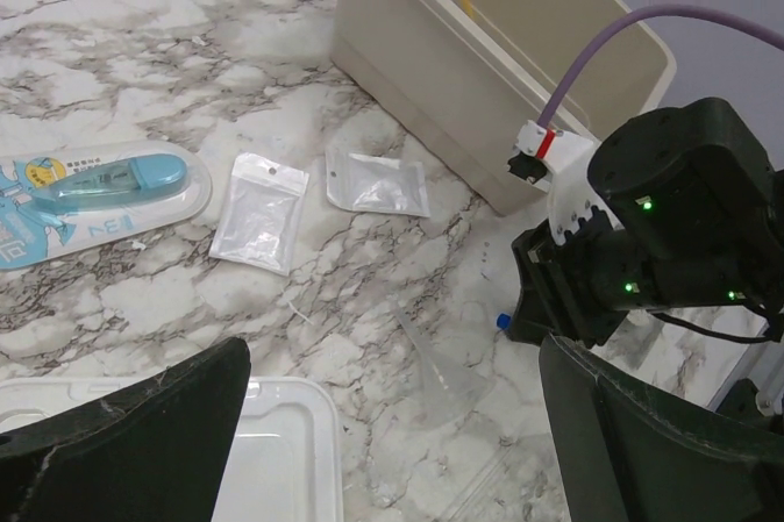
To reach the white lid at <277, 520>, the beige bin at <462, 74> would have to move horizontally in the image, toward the left.
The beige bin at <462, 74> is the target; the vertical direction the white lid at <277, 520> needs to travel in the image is up.
